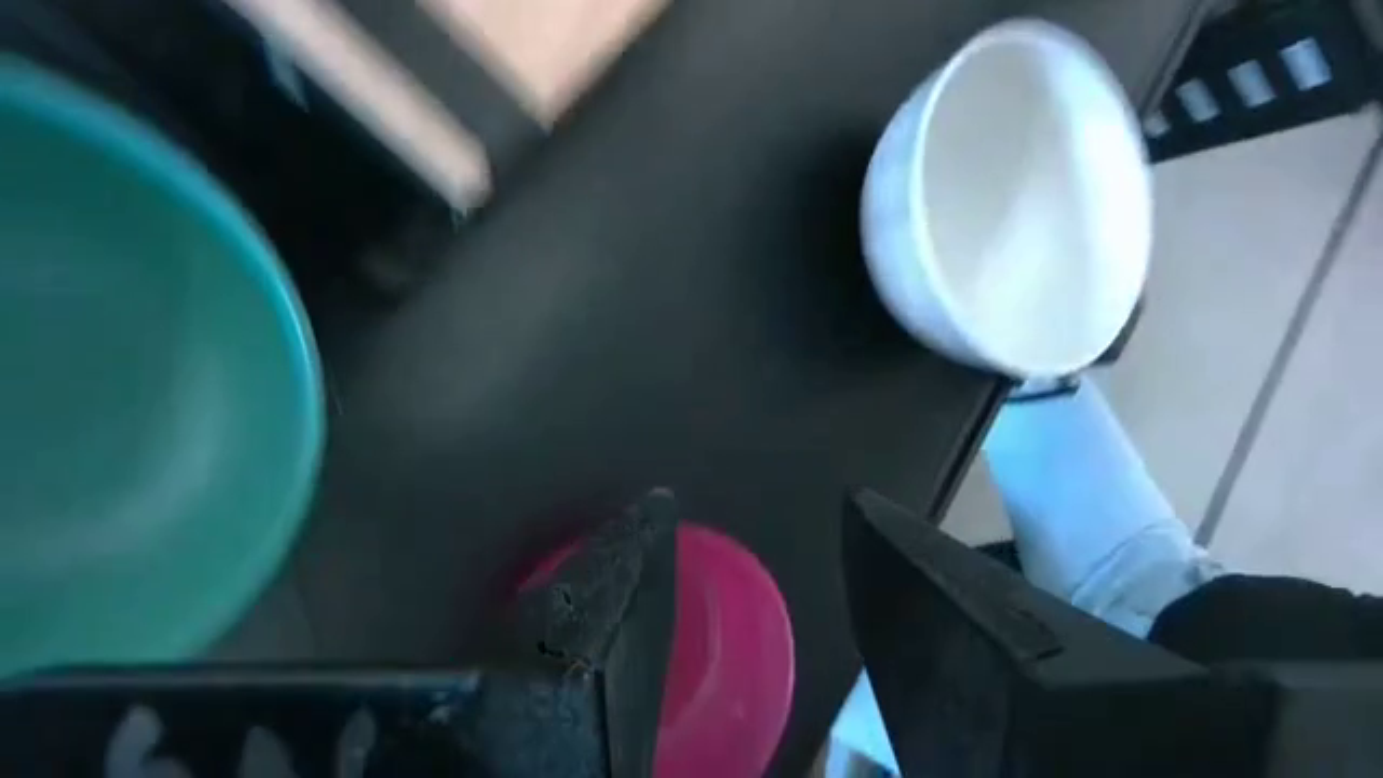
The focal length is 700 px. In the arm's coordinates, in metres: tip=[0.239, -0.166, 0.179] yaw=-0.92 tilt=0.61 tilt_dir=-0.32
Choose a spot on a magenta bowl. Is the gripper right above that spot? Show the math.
Magenta bowl: at (731, 645)
Spot straight below the gripper: (499, 440)
Offset right in the picture ~ 0.093 m
Offset up in the picture ~ -0.089 m
Picture right, in the arm's axes = (cos(yaw), sin(yaw)) = (cos(-0.92), sin(-0.92)) = (0.606, -0.796)
Picture up, in the arm's axes = (-sin(yaw), cos(yaw)) = (0.796, 0.606)
Move = offset right * picture right + offset up * picture up = 0.093 * (0.606, -0.796) + (-0.089) * (0.796, 0.606) = (-0.014, -0.128) m
Goal = tip + move = (0.239, -0.166) + (-0.014, -0.128) = (0.225, -0.294) m
Length of the move = sqrt((-0.014)**2 + (-0.128)**2) = 0.129 m
Lined up (within 0.02 m)? 0.129 >= 0.02, so no
